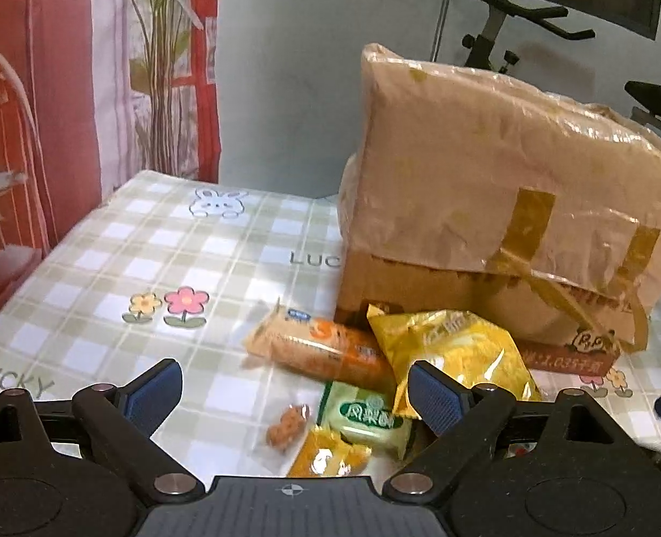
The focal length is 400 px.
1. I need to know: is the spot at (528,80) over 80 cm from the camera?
Yep.
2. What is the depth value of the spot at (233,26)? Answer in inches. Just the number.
37.4
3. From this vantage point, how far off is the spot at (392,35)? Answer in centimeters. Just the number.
133.1
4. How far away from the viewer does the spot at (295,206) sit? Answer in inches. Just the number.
20.1
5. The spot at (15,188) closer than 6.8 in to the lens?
Nope.
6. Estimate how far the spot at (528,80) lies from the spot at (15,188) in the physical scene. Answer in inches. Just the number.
62.3
